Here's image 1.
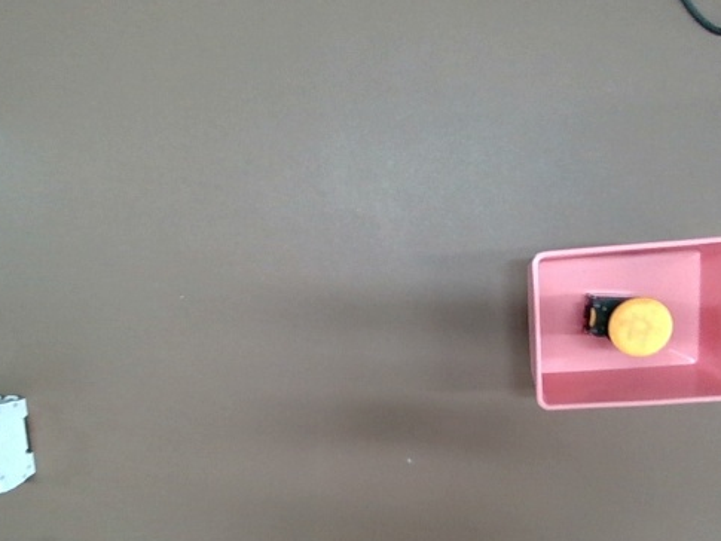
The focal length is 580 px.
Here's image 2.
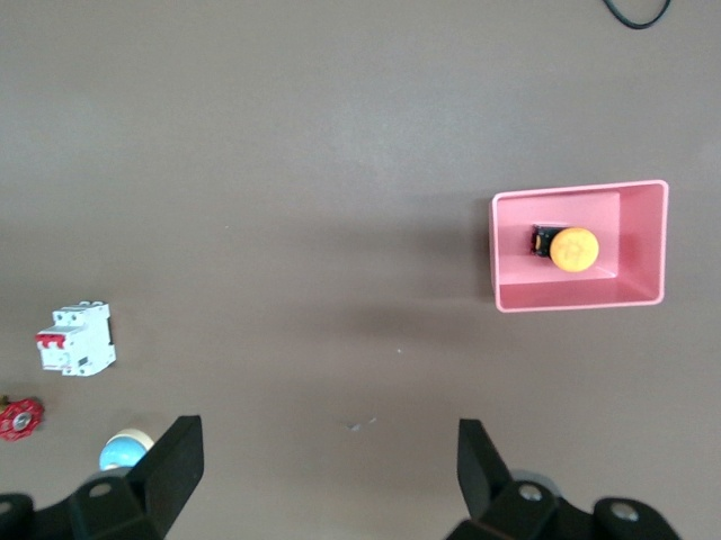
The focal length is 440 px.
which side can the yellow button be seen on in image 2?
Right.
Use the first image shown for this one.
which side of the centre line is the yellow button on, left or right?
Right.
